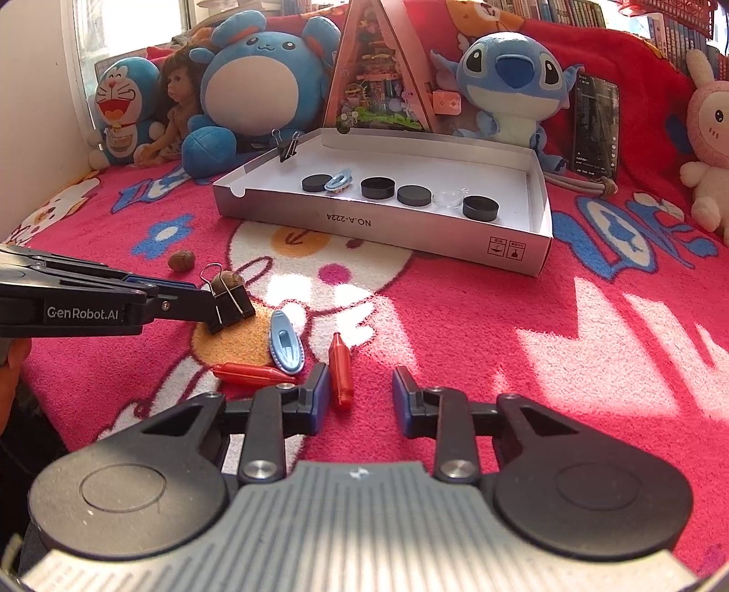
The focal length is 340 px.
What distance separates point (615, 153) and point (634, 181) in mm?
52

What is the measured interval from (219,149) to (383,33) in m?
0.265

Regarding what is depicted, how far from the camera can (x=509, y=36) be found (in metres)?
0.304

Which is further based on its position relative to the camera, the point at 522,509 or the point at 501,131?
the point at 501,131

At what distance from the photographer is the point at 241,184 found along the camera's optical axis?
1.088 feet

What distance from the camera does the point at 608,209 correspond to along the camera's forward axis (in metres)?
0.307

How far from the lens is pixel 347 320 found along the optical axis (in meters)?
0.205

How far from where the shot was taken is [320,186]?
1.116ft

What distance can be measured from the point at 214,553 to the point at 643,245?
1.246 feet

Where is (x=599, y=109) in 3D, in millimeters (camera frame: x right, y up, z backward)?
(349, 263, -351)

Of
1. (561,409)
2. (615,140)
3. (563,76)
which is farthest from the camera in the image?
(615,140)

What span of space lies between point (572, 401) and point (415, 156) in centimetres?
36.1

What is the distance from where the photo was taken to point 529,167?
36.9cm

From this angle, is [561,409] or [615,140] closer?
[561,409]

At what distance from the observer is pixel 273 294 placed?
226 millimetres

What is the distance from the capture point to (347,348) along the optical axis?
181 millimetres

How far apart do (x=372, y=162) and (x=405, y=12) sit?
0.257 meters

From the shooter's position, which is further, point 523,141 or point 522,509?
point 523,141

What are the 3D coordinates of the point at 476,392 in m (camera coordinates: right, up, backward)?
(0.061, -0.053, -0.163)

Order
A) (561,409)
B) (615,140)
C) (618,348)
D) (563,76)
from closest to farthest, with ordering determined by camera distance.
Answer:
(561,409)
(618,348)
(563,76)
(615,140)

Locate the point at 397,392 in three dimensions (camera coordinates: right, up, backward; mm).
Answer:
(14, -40, -126)

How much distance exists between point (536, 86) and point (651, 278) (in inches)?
10.13

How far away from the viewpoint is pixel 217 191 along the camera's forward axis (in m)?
0.299
